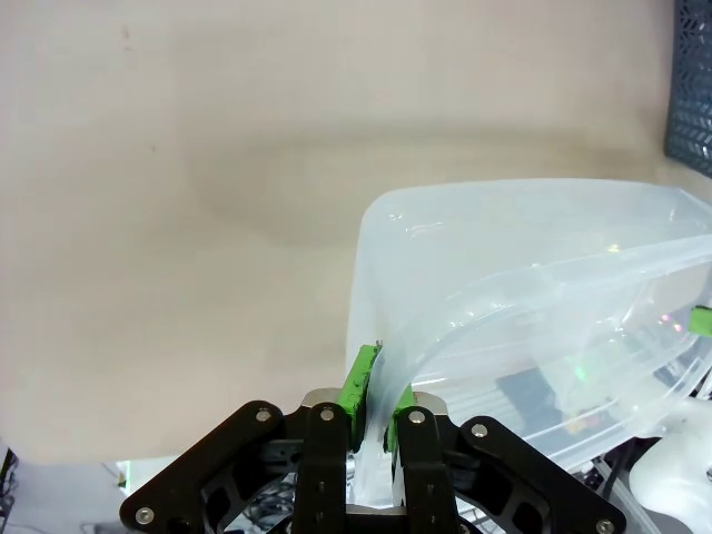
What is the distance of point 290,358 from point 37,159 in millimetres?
294

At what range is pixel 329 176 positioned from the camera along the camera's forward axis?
1.022 ft

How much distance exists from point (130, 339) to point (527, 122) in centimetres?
41.8

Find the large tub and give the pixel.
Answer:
(501, 256)

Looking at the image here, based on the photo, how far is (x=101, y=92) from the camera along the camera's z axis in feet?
0.76

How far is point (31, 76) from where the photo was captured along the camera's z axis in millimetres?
204

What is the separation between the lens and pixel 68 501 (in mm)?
1466

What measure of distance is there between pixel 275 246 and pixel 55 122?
20.9 centimetres

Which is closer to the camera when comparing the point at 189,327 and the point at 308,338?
the point at 189,327

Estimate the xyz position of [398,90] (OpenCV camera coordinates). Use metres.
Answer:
(0.033, -0.142, 0.292)

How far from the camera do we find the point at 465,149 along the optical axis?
0.33 metres

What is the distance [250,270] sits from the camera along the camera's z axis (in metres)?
0.33

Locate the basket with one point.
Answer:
(692,78)

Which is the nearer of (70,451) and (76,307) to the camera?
(76,307)

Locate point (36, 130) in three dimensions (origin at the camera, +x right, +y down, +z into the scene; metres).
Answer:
(-0.244, -0.109, 0.224)

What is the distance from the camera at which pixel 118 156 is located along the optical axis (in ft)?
0.84

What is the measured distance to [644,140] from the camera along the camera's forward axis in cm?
38.2

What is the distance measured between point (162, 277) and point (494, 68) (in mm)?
332

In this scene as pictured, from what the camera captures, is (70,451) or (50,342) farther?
(70,451)
